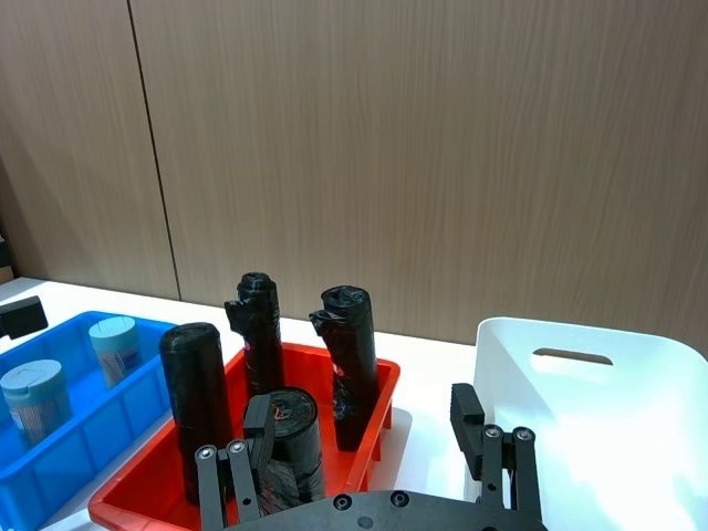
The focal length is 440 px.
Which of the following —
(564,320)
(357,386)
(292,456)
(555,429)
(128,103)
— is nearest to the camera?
(292,456)

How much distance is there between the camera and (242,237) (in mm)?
674

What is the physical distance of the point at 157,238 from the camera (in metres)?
0.724

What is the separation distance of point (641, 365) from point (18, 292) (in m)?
0.965

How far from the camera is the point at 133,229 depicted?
73.2 centimetres

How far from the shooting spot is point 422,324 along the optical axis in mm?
636

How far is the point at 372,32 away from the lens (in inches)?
20.38

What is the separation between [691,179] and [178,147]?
66.3 centimetres

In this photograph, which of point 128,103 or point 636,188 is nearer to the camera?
point 636,188

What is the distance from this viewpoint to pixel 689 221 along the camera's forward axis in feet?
1.599

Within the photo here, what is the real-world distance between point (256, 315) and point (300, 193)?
0.244 metres

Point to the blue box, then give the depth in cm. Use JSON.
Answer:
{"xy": [79, 443], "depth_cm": 38.1}

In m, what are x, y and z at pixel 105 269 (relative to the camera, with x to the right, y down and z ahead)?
(-0.446, 0.006, 0.783)

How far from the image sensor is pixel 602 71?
1.516ft

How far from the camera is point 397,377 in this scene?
43.6cm

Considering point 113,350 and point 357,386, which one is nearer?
point 357,386

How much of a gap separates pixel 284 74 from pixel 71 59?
34.7cm

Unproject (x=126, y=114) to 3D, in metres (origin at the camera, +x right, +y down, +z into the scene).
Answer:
(-0.341, -0.230, 0.655)
